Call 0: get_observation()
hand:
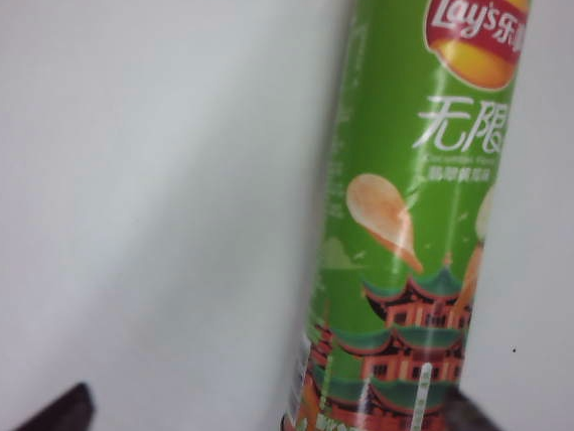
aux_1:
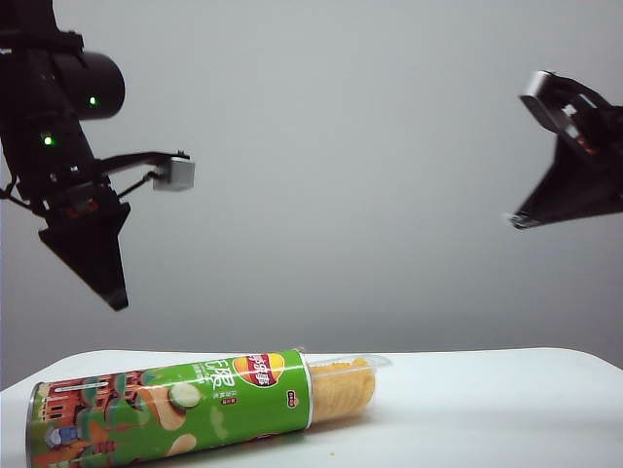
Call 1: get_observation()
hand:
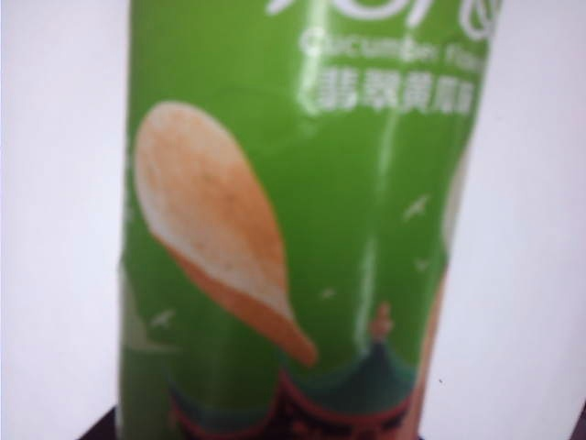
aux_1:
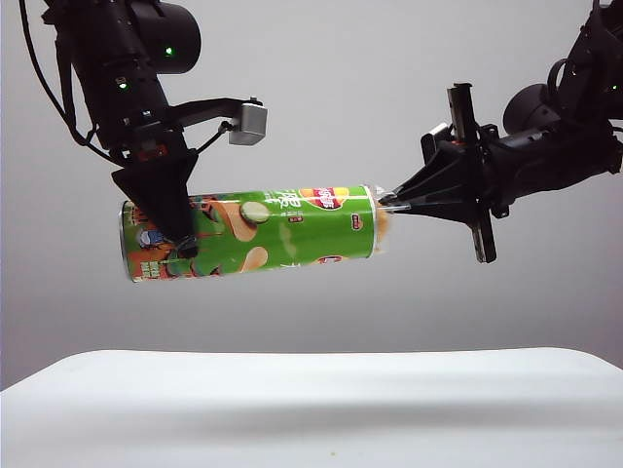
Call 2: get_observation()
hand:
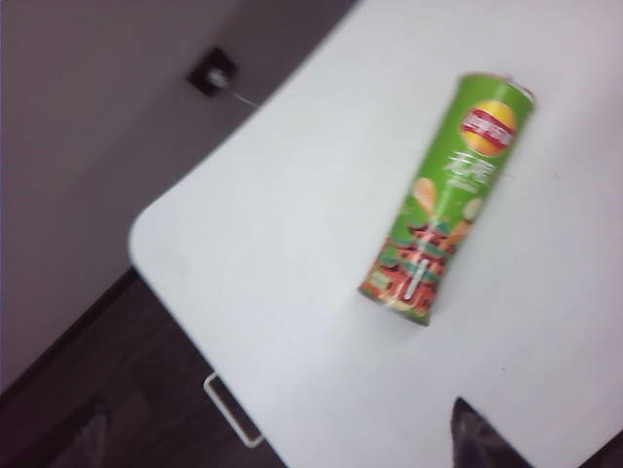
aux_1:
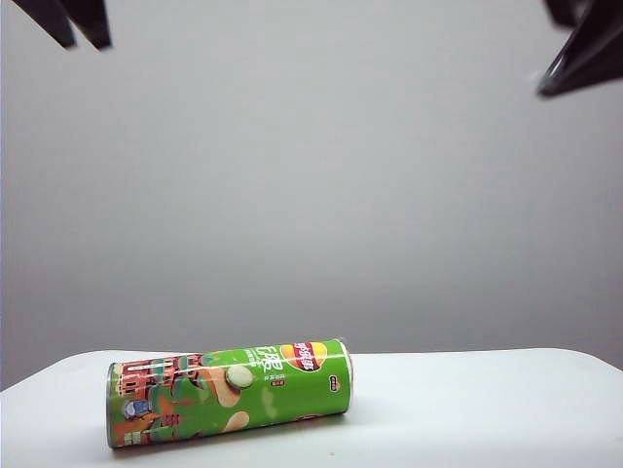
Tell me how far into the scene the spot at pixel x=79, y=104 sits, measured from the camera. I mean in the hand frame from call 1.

approx. 0.268m

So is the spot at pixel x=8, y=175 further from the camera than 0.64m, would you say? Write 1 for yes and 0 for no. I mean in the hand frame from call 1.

0

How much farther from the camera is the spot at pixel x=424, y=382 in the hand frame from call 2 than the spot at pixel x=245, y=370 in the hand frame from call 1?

0.344m

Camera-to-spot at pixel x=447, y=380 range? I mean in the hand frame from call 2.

approx. 0.391m

